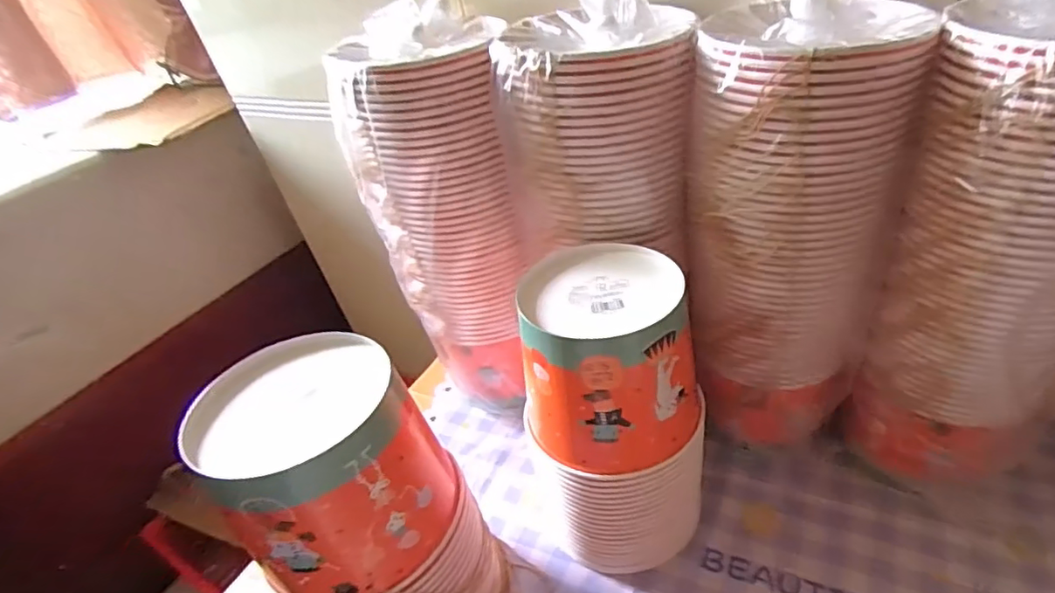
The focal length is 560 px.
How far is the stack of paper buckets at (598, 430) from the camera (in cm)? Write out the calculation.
Endpoints: (600, 243), (627, 573)
Physical span ≈ 30.3 cm
Span in the image = sqrt((627 - 600)^2 + (573 - 243)^2) = 331 px
Depth = focal length * physical span / span in the image = 560 * 30.3 / 331 = 51.3 cm
